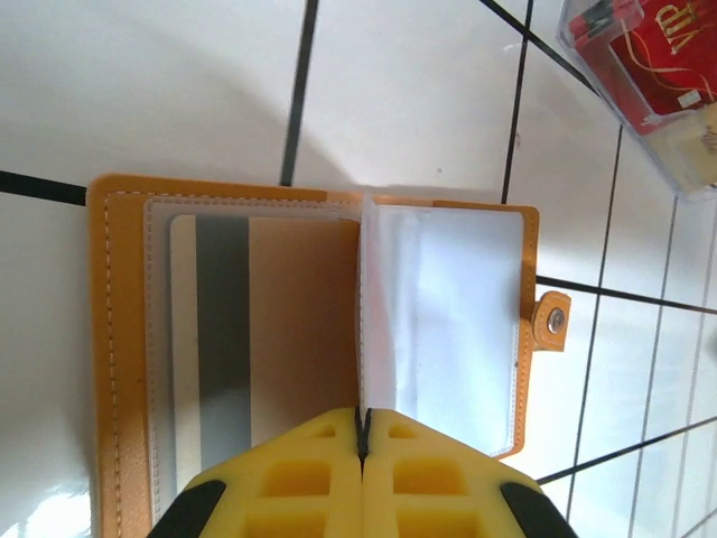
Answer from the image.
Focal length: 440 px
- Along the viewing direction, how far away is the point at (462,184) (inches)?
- 6.5 inches
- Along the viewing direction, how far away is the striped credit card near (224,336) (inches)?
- 4.1 inches
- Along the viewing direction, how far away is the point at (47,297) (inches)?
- 3.5 inches
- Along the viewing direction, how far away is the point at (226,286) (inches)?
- 4.0 inches
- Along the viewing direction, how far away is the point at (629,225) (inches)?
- 10.2 inches
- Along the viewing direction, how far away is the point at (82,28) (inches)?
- 3.5 inches
